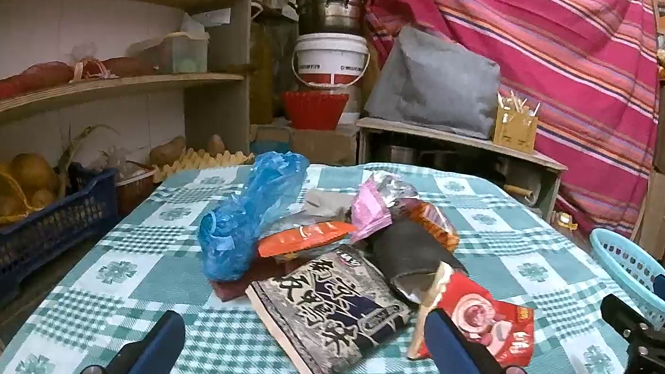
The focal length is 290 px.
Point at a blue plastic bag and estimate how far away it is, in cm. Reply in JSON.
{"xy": [230, 230], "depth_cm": 21.5}
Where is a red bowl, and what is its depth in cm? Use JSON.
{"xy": [309, 110], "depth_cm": 88.9}
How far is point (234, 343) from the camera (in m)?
0.201
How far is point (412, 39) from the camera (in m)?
0.844
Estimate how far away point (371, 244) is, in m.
0.297
